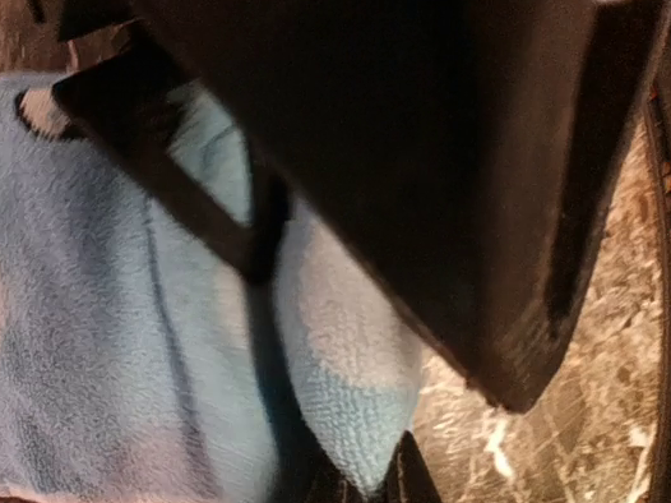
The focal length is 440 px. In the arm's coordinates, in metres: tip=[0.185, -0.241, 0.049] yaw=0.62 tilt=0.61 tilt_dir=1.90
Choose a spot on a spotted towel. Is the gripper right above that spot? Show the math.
Spotted towel: at (351, 401)
Going straight down, the gripper lands at: (356, 405)
Gap right in the picture ≈ -0.007 m
Gap up in the picture ≈ 0.014 m
Picture right, in the arm's axes = (cos(yaw), sin(yaw)) = (cos(0.62), sin(0.62)) = (0.814, 0.581)
Picture up, in the arm's axes = (-sin(yaw), cos(yaw)) = (-0.581, 0.814)
Move = gap right · picture right + gap up · picture up = -0.007 · (0.814, 0.581) + 0.014 · (-0.581, 0.814) = (-0.014, 0.007) m
Target = tip + move = (0.185, -0.241) + (-0.014, 0.007) = (0.171, -0.234) m
Length of the move = √((-0.014)² + 0.007²) = 0.016 m
Lined up (within 0.02 m)? 0.016 < 0.02, so yes
